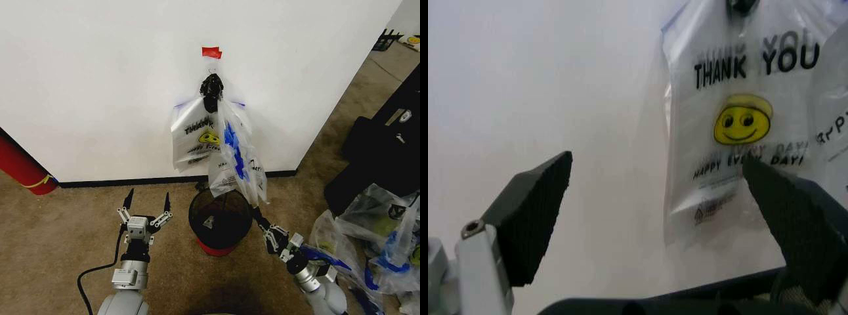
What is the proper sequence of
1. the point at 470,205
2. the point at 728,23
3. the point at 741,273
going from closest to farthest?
the point at 728,23 < the point at 470,205 < the point at 741,273

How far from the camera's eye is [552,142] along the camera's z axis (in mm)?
423

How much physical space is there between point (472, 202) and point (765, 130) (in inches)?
23.38

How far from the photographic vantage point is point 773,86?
15.33 inches

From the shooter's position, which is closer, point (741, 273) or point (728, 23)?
point (728, 23)

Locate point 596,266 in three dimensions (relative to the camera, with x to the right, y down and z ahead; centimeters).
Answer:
(-9.3, 19.0, 49.9)

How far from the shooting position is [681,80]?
0.341 m

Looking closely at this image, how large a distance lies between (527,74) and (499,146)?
120mm

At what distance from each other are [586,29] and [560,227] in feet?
1.008

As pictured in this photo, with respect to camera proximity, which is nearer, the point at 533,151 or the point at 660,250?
the point at 533,151

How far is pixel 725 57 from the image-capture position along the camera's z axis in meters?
0.393

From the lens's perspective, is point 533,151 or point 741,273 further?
point 741,273

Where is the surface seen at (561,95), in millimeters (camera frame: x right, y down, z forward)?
(-143, -89, 404)

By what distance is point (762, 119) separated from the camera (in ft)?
1.332

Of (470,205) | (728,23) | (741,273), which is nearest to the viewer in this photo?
(728,23)

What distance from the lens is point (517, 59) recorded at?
382 mm

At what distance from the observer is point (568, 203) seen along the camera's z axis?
17.92 inches

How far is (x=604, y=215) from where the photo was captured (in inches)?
18.50

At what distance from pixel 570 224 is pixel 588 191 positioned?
0.071 meters

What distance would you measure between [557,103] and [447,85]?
19.0 centimetres

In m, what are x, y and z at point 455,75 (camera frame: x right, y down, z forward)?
(-0.322, -0.111, 0.378)

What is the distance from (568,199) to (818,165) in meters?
0.491

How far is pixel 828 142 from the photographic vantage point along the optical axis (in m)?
0.389
